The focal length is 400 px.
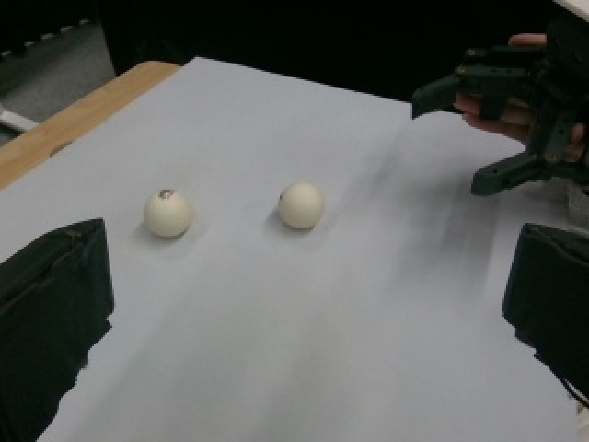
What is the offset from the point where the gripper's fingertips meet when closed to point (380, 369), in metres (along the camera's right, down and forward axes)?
(0.054, 0.092, 0.157)

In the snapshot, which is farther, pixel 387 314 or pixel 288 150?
pixel 288 150

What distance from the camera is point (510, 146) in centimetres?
45.9

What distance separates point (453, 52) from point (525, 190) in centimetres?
51.4

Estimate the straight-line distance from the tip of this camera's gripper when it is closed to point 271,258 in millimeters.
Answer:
221

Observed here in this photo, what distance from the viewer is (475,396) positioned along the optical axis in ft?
0.860

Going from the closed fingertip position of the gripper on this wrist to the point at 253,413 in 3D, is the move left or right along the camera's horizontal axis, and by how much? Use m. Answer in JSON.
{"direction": "left", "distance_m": 0.029}

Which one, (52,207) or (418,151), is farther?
(418,151)

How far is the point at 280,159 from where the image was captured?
42.9 cm

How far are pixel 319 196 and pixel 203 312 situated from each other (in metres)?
0.134

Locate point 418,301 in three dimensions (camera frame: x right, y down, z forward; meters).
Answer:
(0.094, 0.061, 0.310)

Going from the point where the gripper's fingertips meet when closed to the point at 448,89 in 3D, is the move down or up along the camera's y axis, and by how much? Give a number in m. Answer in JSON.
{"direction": "up", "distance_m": 0.111}

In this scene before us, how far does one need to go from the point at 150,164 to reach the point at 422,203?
27.8 cm

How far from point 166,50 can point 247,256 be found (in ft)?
3.764

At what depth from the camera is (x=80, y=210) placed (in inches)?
14.15

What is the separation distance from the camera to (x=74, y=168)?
401mm

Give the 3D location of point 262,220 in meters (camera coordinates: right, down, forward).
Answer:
(-0.030, -0.001, 0.363)

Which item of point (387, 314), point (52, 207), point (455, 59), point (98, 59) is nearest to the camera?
point (387, 314)

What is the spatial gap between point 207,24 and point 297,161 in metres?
0.881

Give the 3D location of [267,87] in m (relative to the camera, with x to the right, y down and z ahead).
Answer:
(-0.037, -0.180, 0.538)

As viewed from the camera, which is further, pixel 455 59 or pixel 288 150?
pixel 455 59

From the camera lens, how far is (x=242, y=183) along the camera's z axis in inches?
15.70

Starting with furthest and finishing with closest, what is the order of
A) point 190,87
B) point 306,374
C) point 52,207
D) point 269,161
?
point 190,87 > point 269,161 > point 52,207 > point 306,374

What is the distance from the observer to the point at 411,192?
1.305 feet

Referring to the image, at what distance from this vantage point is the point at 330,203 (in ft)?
1.256

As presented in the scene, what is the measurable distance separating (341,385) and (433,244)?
0.505ft

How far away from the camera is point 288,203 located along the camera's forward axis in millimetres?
335
